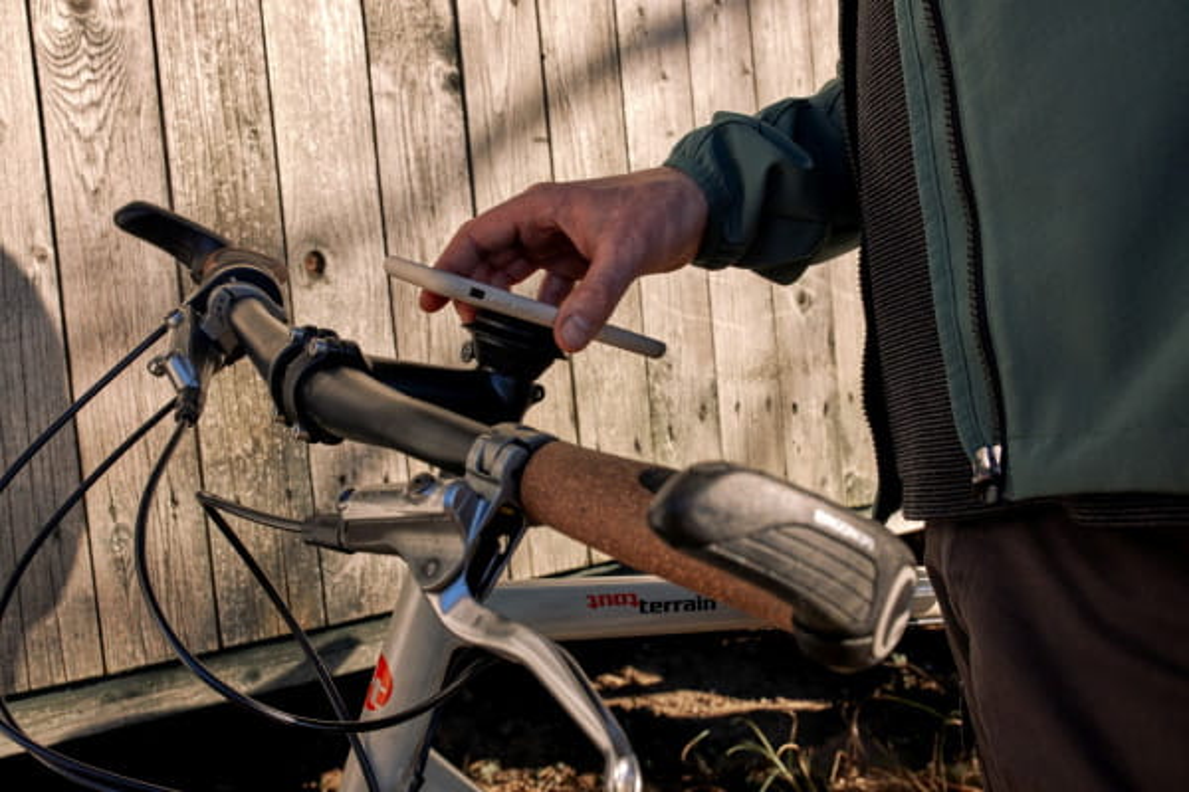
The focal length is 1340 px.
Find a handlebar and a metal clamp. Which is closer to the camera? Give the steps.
Handlebar: pixel (575, 484), depth ~ 48.5 cm
Metal clamp: pixel (300, 369), depth ~ 62.7 cm
Compare the depths: 48.5 < 62.7
Answer: handlebar
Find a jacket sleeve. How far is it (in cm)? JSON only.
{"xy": [773, 187], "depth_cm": 81.2}
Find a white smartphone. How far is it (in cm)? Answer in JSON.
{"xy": [508, 303], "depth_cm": 65.3}
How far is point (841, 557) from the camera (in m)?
0.425
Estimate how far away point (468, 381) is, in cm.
67.1
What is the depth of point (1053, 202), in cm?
62.2
